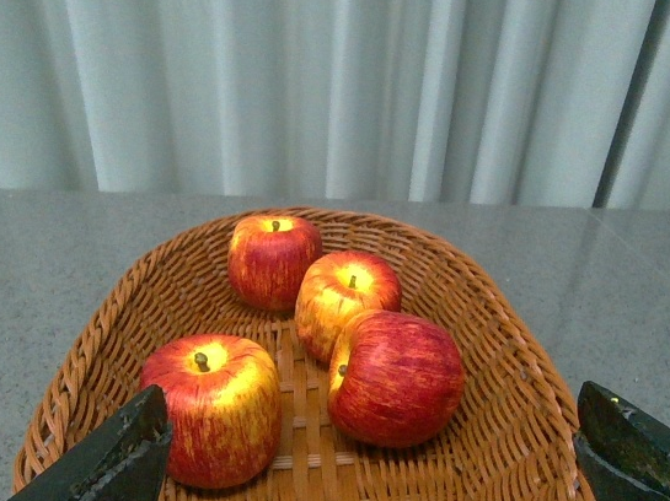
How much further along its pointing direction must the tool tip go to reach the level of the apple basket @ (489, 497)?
Approx. 6.7 centimeters.
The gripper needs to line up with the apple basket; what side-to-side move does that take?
Just about 6.9 centimeters to the right.
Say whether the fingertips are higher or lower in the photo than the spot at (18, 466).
In the photo, the fingertips appear higher than the spot at (18, 466).
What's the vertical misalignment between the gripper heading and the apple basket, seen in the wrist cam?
A correction of 12.5 centimeters down.
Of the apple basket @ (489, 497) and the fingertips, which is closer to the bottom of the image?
The apple basket @ (489, 497) is closer to the bottom edge than the fingertips.
